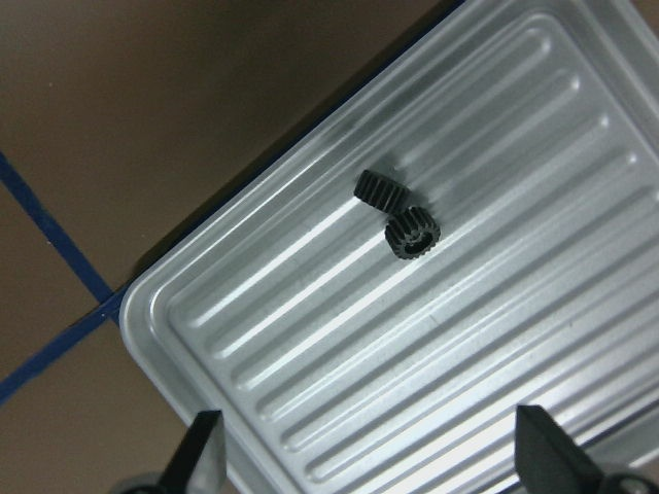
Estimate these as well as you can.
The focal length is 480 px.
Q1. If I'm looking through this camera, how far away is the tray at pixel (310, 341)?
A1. Depth: 230 millimeters.

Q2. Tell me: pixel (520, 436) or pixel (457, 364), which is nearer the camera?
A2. The nearer one is pixel (520, 436).

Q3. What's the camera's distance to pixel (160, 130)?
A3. The depth is 227 millimeters.

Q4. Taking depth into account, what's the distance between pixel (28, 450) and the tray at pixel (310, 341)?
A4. Somewhere around 175 millimeters.

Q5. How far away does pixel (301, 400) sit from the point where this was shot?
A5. Estimated at 236 millimeters.

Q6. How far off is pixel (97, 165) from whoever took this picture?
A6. 234 millimeters.

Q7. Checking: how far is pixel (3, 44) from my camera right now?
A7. About 231 millimeters from the camera.

